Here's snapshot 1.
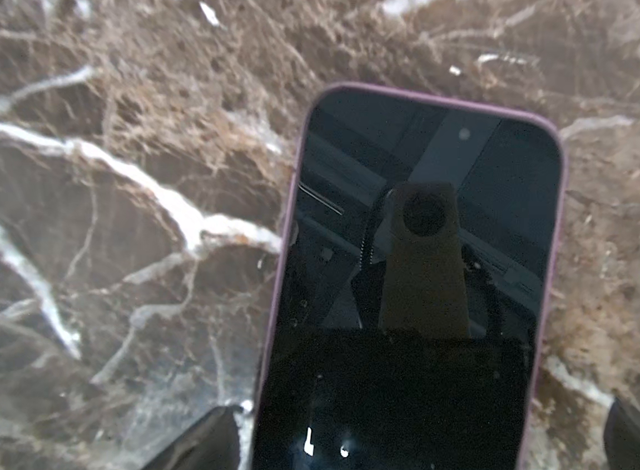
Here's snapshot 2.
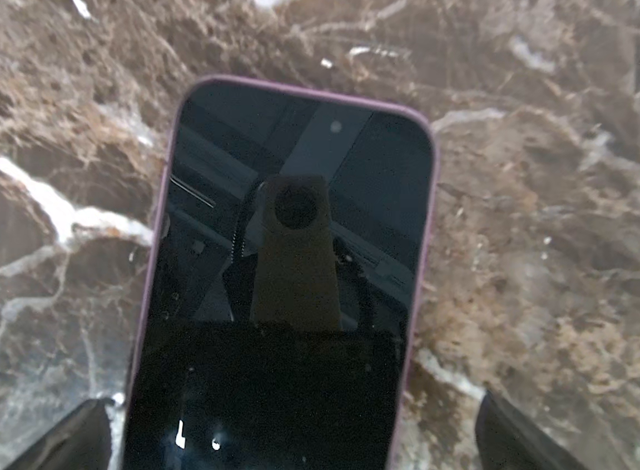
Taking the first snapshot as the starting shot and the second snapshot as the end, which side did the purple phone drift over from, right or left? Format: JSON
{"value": "right"}
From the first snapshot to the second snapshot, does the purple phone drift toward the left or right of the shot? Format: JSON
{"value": "left"}
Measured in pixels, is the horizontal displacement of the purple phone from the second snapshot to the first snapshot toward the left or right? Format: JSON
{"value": "right"}
